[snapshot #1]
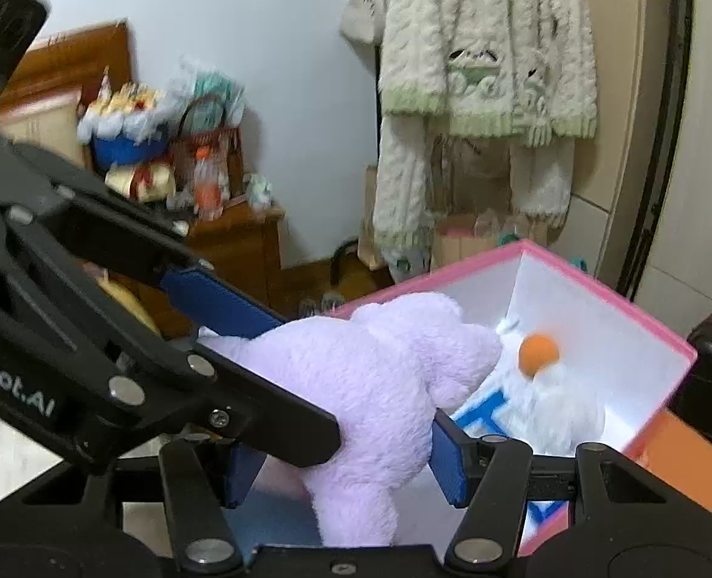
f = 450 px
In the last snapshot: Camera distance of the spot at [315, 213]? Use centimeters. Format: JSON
{"answer_cm": 164.6}
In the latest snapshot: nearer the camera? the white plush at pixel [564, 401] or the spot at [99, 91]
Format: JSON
{"answer": "white plush at pixel [564, 401]"}
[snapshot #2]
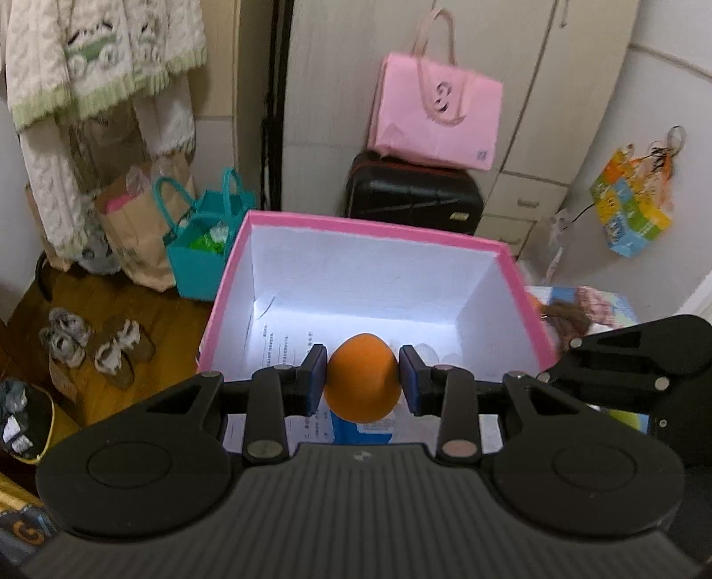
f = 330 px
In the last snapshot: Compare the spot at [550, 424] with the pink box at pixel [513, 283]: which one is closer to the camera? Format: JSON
{"answer": "spot at [550, 424]"}
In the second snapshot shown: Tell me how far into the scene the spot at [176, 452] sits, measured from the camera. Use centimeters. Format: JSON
{"answer_cm": 5.2}
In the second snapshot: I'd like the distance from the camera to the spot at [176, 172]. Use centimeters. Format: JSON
{"answer_cm": 84.9}
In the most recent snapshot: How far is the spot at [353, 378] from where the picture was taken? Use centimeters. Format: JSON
{"answer_cm": 14.6}
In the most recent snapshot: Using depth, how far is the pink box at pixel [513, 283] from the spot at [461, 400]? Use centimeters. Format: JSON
{"answer_cm": 18.1}
